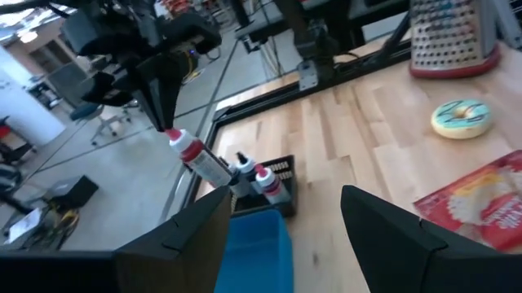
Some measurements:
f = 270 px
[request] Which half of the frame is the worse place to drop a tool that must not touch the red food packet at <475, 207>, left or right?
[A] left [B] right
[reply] B
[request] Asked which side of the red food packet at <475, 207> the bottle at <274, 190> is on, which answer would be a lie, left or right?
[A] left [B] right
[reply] B
